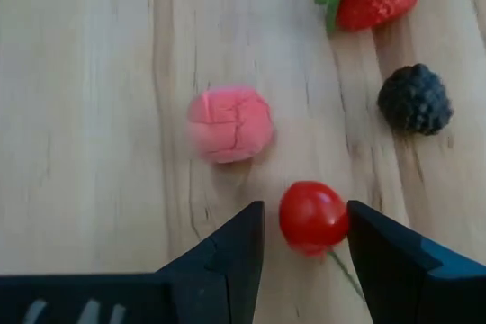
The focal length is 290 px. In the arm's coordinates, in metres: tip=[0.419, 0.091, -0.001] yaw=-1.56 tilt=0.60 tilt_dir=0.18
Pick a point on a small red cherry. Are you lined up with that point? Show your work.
Small red cherry: at (312, 216)
Going straight down, the gripper lands at: (309, 213)
Offset right in the image ≈ 0.001 m
Offset up in the image ≈ -0.002 m
Image right, in the arm's axes = (cos(yaw), sin(yaw)) = (cos(-1.56), sin(-1.56)) = (0.011, -1.000)
Image up, in the arm's axes = (-sin(yaw), cos(yaw)) = (1.000, 0.011)
Move = offset right * image right + offset up * image up = 0.001 * (0.011, -1.000) + (-0.002) * (1.000, 0.011) = (-0.002, -0.001) m
Goal = tip + move = (0.419, 0.091) + (-0.002, -0.001) = (0.417, 0.090) m
Distance to move = sqrt((-0.002)^2 + (-0.001)^2) = 0.002 m
Lined up (within 0.02 m)? 0.002 < 0.02, so yes
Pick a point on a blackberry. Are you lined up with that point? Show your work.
Blackberry: at (416, 97)
Going straight down, the gripper lands at: (309, 213)
Offset right in the image ≈ 0.038 m
Offset up in the image ≈ 0.039 m
Image right, in the arm's axes = (cos(yaw), sin(yaw)) = (cos(-1.56), sin(-1.56)) = (0.011, -1.000)
Image up, in the arm's axes = (-sin(yaw), cos(yaw)) = (1.000, 0.011)
Move = offset right * image right + offset up * image up = 0.038 * (0.011, -1.000) + 0.039 * (1.000, 0.011) = (0.039, -0.038) m
Goal = tip + move = (0.419, 0.091) + (0.039, -0.038) = (0.458, 0.053) m
Distance to move = sqrt(0.039^2 + (-0.038)^2) = 0.054 m
Lined up (within 0.02 m)? 0.054 >= 0.02, so no
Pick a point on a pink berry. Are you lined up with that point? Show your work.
Pink berry: at (229, 123)
Going straight down, the gripper lands at: (309, 213)
Offset right in the image ≈ -0.026 m
Offset up in the image ≈ 0.029 m
Image right, in the arm's axes = (cos(yaw), sin(yaw)) = (cos(-1.56), sin(-1.56)) = (0.011, -1.000)
Image up, in the arm's axes = (-sin(yaw), cos(yaw)) = (1.000, 0.011)
Move = offset right * image right + offset up * image up = -0.026 * (0.011, -1.000) + 0.029 * (1.000, 0.011) = (0.029, 0.026) m
Goal = tip + move = (0.419, 0.091) + (0.029, 0.026) = (0.448, 0.117) m
Distance to move = sqrt(0.029^2 + 0.026^2) = 0.039 m
Lined up (within 0.02 m)? 0.039 >= 0.02, so no
